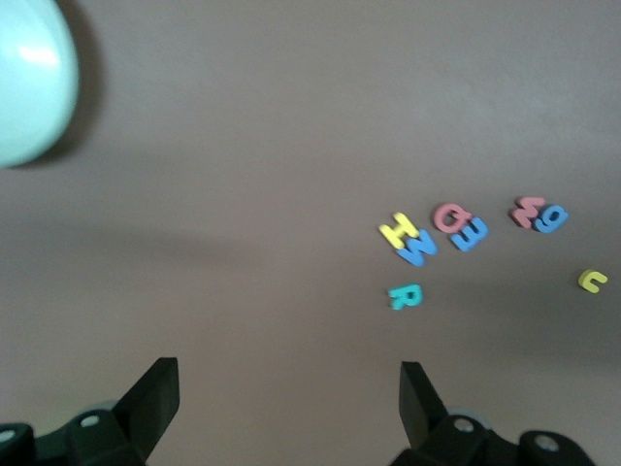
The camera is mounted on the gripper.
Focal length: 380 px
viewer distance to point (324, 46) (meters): 0.360
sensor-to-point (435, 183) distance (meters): 0.401
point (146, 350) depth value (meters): 0.449
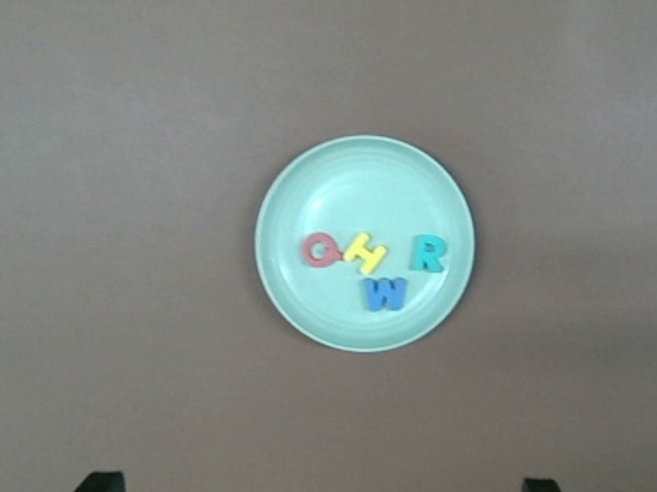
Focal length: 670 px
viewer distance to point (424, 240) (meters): 0.627
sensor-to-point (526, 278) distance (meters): 0.637
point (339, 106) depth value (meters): 0.630
